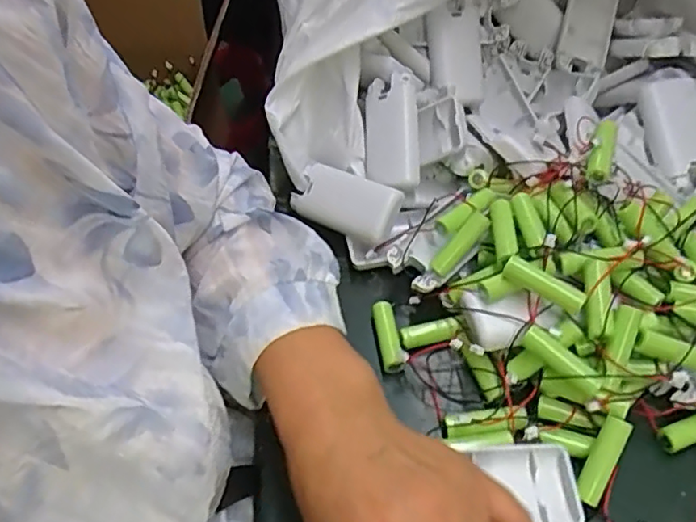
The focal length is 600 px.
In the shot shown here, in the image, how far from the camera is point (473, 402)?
0.374 metres

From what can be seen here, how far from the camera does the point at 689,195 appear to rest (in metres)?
0.442

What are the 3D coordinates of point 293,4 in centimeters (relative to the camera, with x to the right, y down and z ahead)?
(-4.8, -22.4, 52.3)

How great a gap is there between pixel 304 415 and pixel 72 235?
0.141m

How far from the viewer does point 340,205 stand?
1.472 ft

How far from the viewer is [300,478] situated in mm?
294

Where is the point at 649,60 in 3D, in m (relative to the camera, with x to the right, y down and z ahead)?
(0.241, -0.160, 0.478)

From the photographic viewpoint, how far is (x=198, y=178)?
0.352m

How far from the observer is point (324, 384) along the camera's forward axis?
0.313m

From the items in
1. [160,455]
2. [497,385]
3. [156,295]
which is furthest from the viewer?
[497,385]

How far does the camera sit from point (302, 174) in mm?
466

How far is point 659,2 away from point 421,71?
0.238 meters

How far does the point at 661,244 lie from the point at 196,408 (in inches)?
11.43

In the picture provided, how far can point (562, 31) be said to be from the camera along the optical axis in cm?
50.9

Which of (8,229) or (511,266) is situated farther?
(511,266)

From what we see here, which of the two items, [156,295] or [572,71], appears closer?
[156,295]

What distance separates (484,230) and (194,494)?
254mm

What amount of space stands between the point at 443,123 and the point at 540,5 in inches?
6.72

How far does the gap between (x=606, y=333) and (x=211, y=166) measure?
24.8cm

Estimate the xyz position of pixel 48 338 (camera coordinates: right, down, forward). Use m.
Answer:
(-0.111, 0.029, 0.223)

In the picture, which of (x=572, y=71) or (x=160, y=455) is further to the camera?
(x=572, y=71)

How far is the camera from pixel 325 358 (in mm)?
326

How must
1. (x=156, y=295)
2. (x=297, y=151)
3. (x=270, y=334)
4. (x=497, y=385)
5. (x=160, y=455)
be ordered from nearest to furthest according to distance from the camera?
1. (x=160, y=455)
2. (x=156, y=295)
3. (x=270, y=334)
4. (x=497, y=385)
5. (x=297, y=151)
